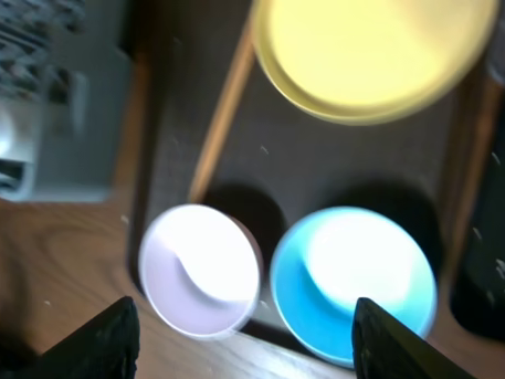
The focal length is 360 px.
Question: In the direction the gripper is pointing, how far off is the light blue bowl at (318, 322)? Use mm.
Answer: 166 millimetres or so.

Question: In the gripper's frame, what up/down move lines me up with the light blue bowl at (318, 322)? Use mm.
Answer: It's 156 millimetres down in the gripper's frame.

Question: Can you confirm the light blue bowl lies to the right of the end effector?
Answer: Yes

